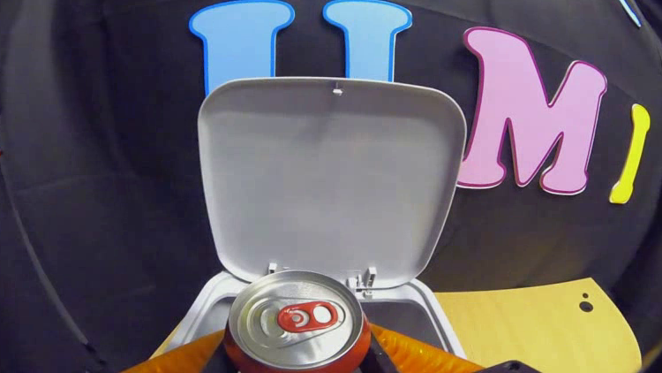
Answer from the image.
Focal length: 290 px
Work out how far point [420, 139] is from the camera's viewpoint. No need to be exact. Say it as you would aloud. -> Eight inches.
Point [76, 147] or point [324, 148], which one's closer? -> Point [324, 148].
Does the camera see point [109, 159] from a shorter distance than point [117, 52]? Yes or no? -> No.
